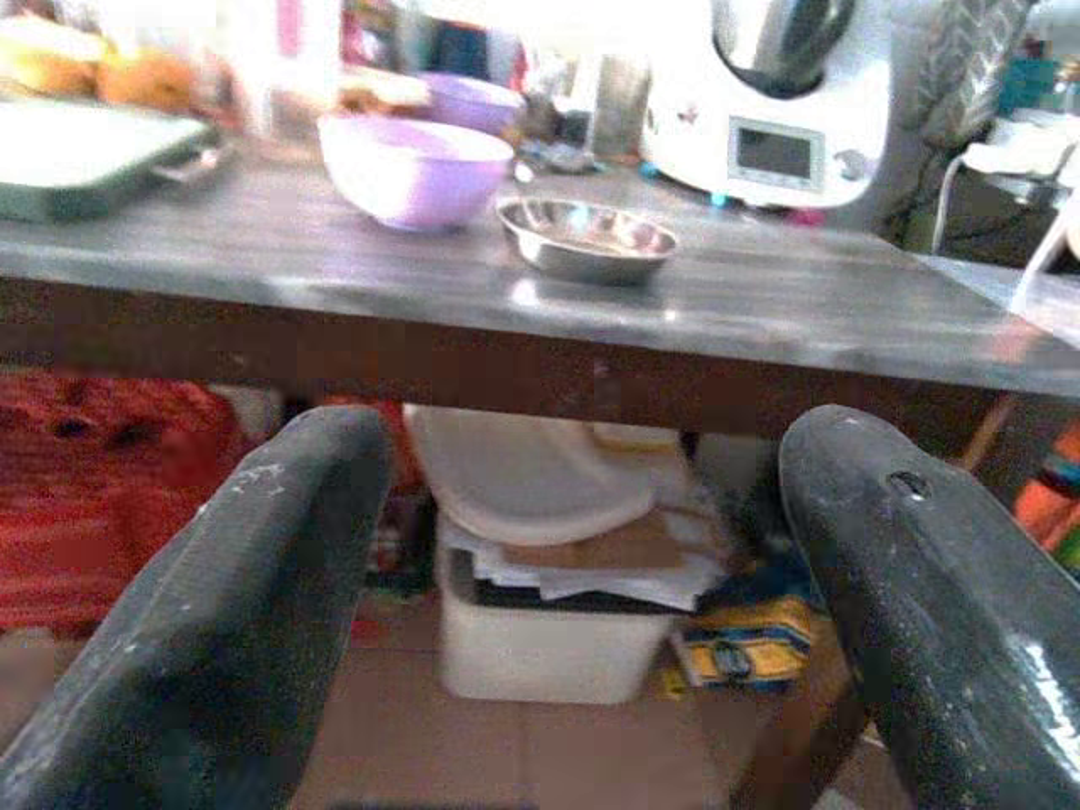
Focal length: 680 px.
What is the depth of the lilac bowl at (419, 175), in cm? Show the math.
True size ≈ 11.9 cm
Edges: (326, 164), (497, 185)
Size in the image = √((497 - 326)² + (185 - 164)²) = 172 px
Distance = focal length × true size / size in the image = 680 × 11.9 / 172 = 47.0 cm
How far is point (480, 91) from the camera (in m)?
0.884
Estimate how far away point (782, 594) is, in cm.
96.7
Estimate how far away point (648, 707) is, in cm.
101.2
